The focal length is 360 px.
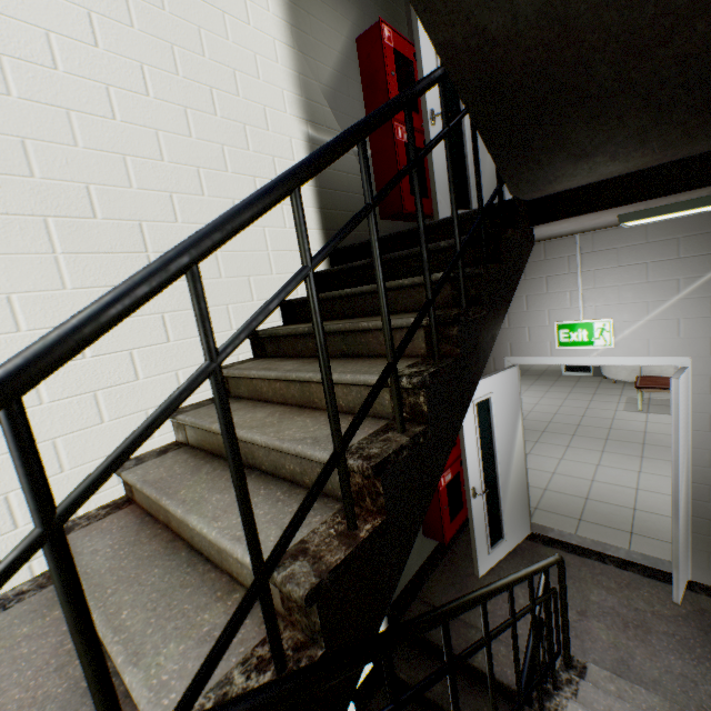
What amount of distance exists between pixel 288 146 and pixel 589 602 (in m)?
4.74

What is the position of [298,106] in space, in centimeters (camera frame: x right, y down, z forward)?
(-44, -192, 274)

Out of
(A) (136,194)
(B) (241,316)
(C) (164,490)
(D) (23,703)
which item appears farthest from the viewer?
(B) (241,316)

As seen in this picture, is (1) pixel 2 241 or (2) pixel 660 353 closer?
(1) pixel 2 241

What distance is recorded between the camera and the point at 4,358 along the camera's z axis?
60.0 inches

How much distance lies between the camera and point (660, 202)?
1.96 m

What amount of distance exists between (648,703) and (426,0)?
4.05 m

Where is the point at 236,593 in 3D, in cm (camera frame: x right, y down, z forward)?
(-36, 73, 108)

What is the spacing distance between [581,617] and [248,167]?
181 inches

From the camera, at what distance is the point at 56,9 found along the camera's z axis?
1.66m

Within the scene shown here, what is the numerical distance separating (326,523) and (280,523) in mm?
150

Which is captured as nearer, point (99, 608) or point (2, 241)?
point (99, 608)

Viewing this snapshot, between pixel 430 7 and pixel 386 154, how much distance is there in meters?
2.26

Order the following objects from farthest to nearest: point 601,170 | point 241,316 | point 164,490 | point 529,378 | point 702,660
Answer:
point 529,378 > point 702,660 > point 241,316 > point 601,170 > point 164,490

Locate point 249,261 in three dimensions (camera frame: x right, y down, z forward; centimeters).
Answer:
(-72, -64, 242)

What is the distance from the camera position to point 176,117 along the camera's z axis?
206 cm

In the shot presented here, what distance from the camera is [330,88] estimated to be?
3006 millimetres

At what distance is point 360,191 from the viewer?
329 centimetres

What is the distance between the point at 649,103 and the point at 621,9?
0.39 metres

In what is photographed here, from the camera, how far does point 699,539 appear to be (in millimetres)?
3254

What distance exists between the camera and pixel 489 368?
13.7 ft

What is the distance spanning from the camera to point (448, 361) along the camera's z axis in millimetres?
1381

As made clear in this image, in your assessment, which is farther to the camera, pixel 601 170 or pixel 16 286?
pixel 601 170
